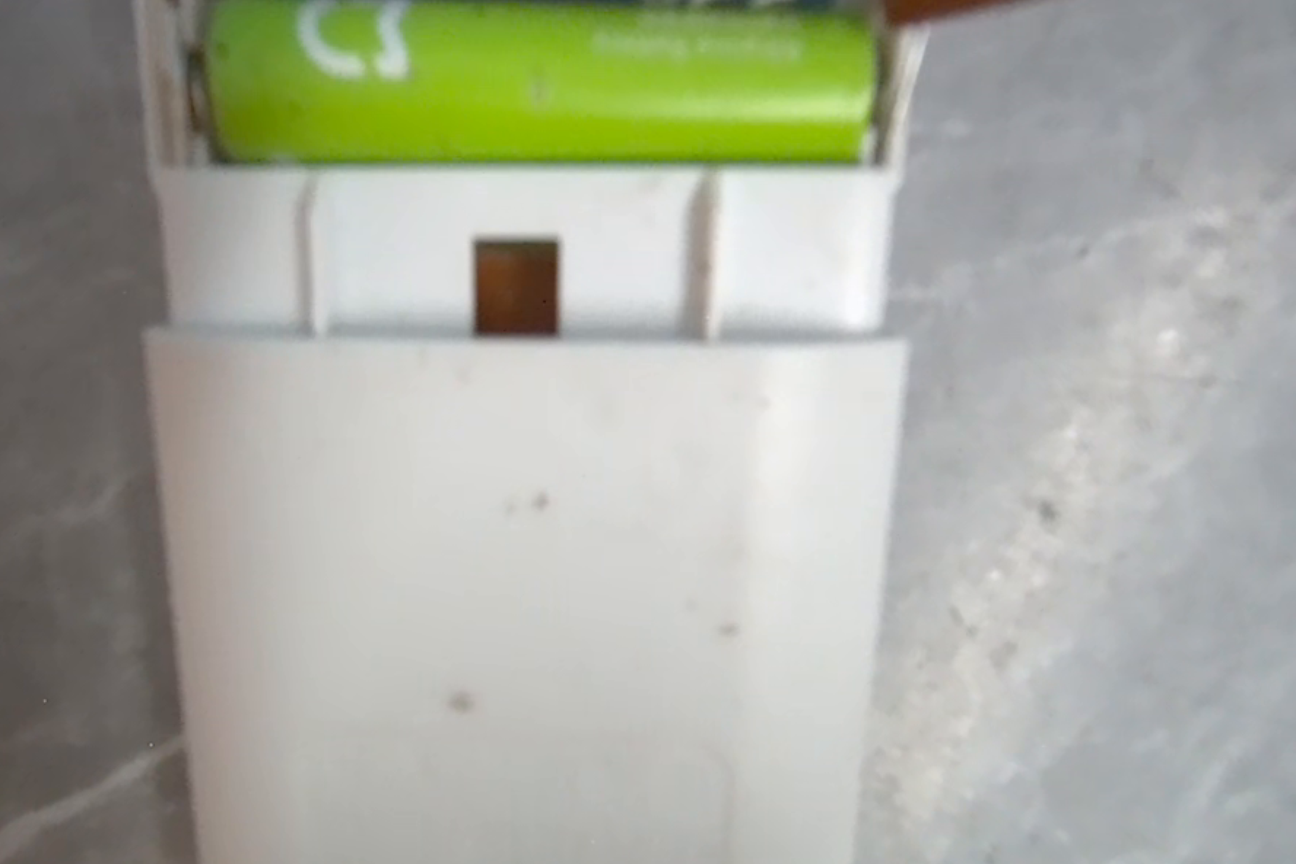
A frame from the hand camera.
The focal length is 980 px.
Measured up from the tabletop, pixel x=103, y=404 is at 0 centimeters.
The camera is 8 centimeters above the tabletop.
